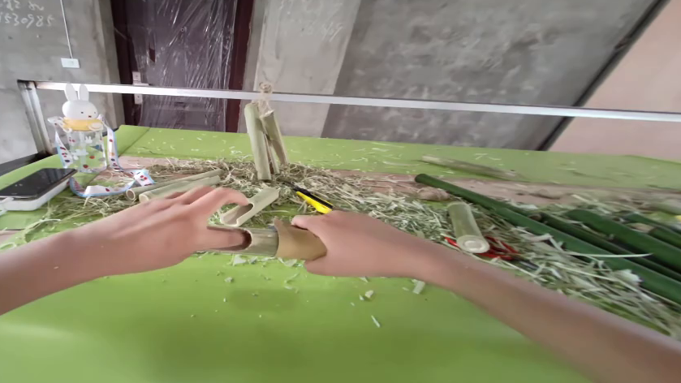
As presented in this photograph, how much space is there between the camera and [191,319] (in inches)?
9.02

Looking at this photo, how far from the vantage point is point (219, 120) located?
195.6 cm

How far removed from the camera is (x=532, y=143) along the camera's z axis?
4163 millimetres

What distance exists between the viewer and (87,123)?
39.0cm

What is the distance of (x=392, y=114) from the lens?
2810mm

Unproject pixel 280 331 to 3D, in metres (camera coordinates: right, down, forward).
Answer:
(-0.056, 0.178, 0.260)

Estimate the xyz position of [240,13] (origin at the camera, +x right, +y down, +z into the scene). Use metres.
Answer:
(-0.610, -1.620, 1.567)

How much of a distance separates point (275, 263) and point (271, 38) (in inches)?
70.39

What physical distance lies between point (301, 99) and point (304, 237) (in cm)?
56.6

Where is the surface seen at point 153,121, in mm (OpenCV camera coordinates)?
(-1501, -802, 1766)

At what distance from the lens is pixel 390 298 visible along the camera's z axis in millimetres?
355

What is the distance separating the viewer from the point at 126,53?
4.511 feet

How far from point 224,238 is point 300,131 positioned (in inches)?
69.67

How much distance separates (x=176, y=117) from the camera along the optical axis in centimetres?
180.7

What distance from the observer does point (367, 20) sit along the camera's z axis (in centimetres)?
208.0
